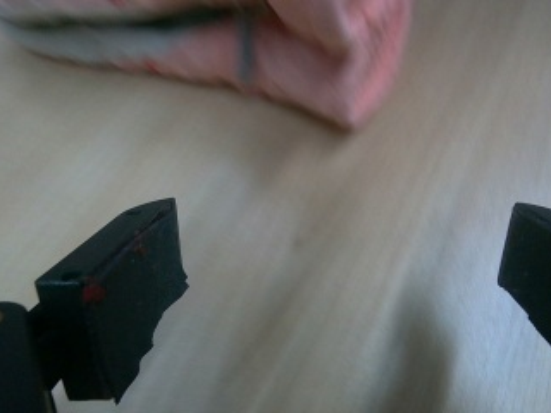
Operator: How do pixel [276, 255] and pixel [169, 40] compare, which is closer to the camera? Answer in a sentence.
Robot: Pixel [276, 255] is closest.
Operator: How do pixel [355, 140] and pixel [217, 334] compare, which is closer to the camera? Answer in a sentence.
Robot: Pixel [217, 334] is closest.
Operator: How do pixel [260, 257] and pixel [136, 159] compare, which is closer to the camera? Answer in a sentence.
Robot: Pixel [260, 257] is closest.
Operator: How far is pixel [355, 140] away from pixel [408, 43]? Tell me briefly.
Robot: Close to 6.5 cm.
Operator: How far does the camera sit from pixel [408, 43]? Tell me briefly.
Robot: Roughly 17.8 cm from the viewpoint.
